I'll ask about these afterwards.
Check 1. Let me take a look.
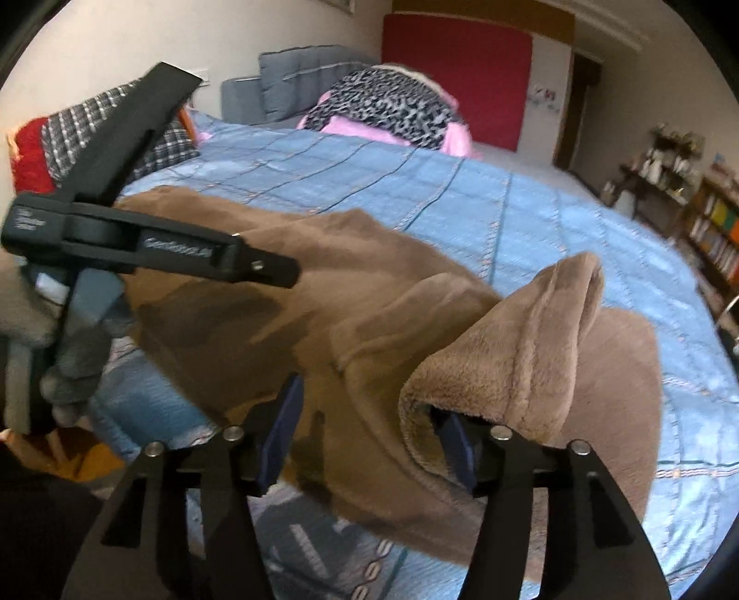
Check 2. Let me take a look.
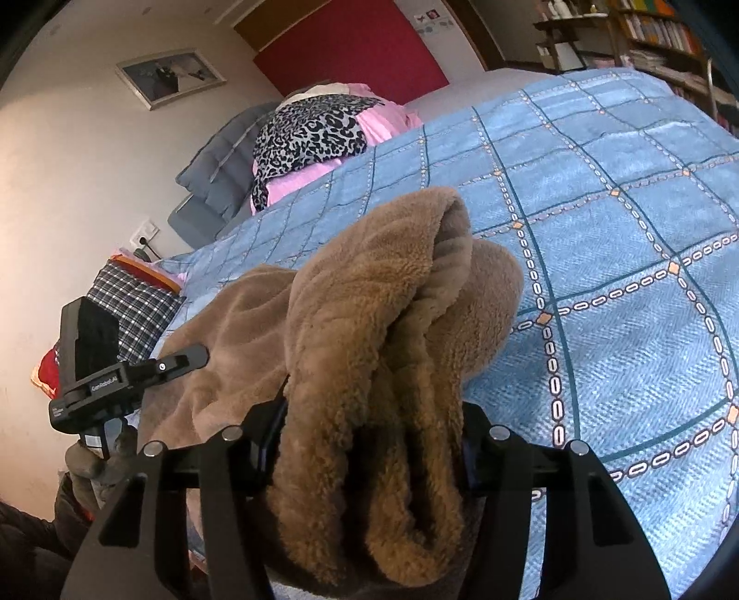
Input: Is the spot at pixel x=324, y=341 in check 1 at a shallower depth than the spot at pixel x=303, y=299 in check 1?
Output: Yes
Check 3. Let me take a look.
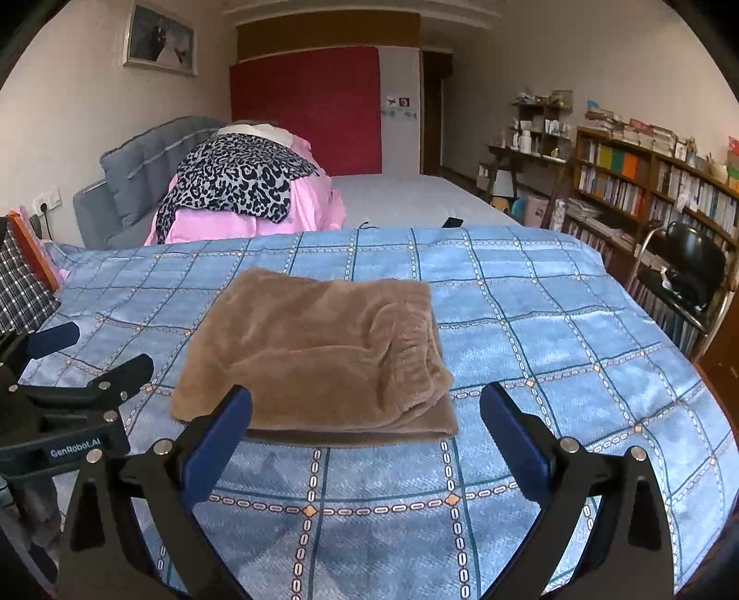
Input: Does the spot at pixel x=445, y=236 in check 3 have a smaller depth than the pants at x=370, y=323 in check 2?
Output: No
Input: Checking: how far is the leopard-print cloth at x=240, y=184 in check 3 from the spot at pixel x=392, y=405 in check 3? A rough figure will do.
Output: Approximately 976 millimetres
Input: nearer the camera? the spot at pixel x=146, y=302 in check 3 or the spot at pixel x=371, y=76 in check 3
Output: The spot at pixel x=146, y=302 in check 3
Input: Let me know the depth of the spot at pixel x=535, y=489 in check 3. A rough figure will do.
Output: Approximately 60 millimetres
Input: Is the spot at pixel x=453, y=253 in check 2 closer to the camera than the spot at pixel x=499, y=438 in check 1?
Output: No
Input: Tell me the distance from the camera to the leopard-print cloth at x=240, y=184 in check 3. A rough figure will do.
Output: Approximately 900 millimetres
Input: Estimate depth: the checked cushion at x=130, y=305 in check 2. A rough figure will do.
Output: Approximately 669 millimetres
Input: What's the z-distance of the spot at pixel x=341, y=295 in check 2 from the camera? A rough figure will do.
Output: Approximately 93 millimetres
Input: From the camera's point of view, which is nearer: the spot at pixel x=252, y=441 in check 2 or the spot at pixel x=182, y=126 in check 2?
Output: The spot at pixel x=252, y=441 in check 2
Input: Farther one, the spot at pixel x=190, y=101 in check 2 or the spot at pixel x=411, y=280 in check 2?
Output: The spot at pixel x=190, y=101 in check 2
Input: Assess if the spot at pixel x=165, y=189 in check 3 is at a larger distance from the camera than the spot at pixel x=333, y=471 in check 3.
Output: Yes
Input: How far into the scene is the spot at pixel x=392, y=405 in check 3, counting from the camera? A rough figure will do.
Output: Approximately 231 millimetres
